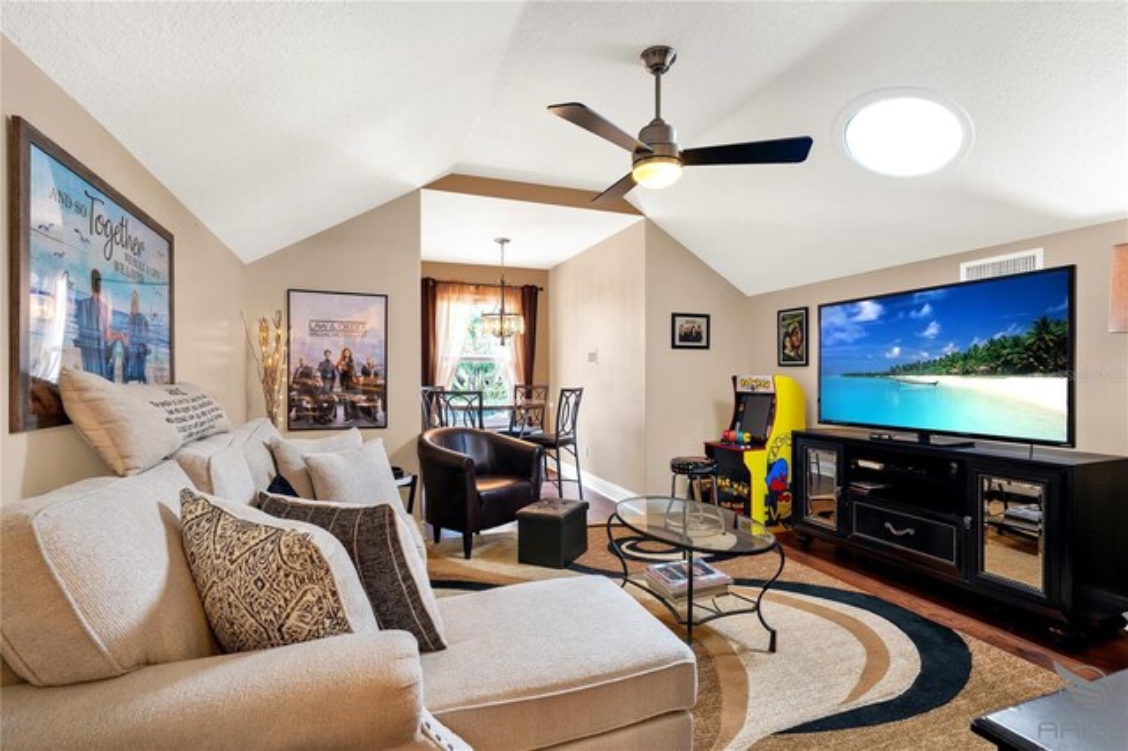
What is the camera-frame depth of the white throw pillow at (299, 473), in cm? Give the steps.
Edges: (269, 441), (363, 441)
Physical size across the line of sight: about 38.9 cm
Size in pixels = 363 - 269 = 94 px
Focal length: about 540 px
Depth = focal length * physical size / size in pixels = 540 * 38.9 / 94 = 223.5 cm
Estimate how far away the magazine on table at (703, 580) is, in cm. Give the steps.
Edges: (647, 583), (730, 577)
Physical size across the line of sight: about 38.3 cm
Size in pixels = sqrt((730 - 647)^2 + (583 - 577)^2) = 83 px
Depth = focal length * physical size / size in pixels = 540 * 38.3 / 83 = 249.2 cm
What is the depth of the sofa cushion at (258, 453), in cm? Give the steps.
Edges: (240, 425), (267, 485)
Physical size across the line of sight: about 26.3 cm
Size in pixels = sqrt((267 - 240)^2 + (485 - 425)^2) = 66 px
Depth = focal length * physical size / size in pixels = 540 * 26.3 / 66 = 215.2 cm
